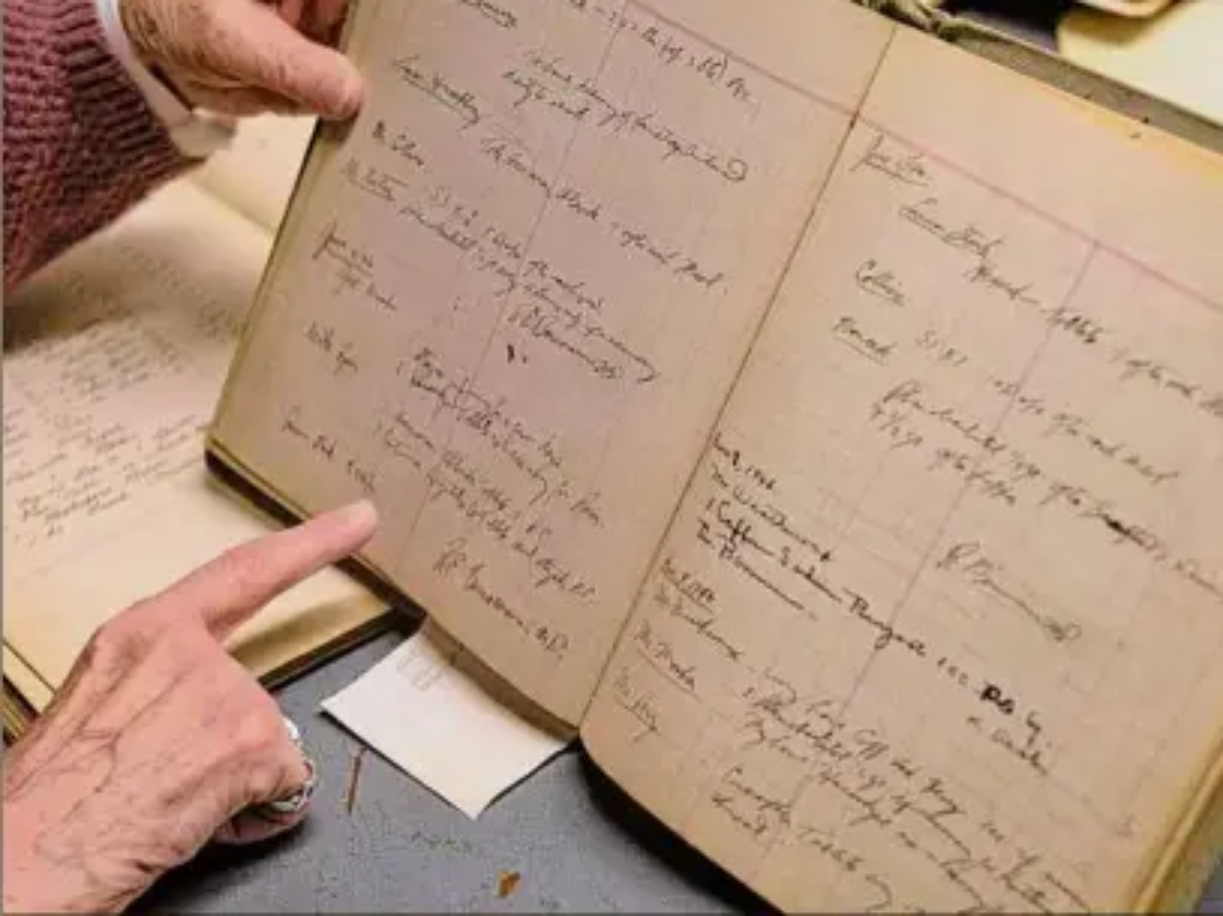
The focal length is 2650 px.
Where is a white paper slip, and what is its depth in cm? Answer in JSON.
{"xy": [446, 722], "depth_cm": 77.9}
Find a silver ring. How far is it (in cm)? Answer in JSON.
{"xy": [301, 791], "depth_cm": 74.9}
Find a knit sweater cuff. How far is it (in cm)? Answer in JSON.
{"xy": [109, 91], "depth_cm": 91.5}
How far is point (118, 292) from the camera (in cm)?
94.8
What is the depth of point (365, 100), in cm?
83.1
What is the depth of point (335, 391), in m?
0.823
